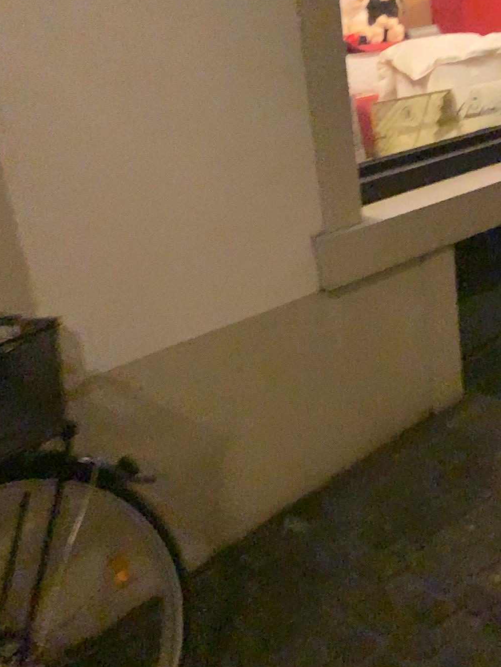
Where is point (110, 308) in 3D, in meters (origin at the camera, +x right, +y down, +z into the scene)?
(-0.32, -0.06, 1.82)

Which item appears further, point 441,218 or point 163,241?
point 441,218

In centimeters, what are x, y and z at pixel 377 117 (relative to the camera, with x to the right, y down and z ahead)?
(49, -83, 310)

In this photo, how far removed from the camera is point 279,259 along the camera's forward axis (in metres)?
2.13

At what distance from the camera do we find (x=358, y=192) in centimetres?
258

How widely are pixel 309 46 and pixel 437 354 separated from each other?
107cm

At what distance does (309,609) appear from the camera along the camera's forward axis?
74.3 inches

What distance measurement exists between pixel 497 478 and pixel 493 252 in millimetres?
1119

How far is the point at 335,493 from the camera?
232 cm

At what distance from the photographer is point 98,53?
170 centimetres

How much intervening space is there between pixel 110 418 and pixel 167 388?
167 millimetres

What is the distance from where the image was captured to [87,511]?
184 centimetres

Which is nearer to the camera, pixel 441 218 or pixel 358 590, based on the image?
pixel 358 590

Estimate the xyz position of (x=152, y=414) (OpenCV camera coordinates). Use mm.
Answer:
(-239, 196, 1929)

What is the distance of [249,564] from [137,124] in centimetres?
114

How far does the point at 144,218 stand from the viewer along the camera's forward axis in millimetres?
1833

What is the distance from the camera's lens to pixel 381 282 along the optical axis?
2.39 metres

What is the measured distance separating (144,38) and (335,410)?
116 centimetres

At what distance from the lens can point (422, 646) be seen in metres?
1.72

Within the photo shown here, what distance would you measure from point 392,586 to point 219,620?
0.42 meters
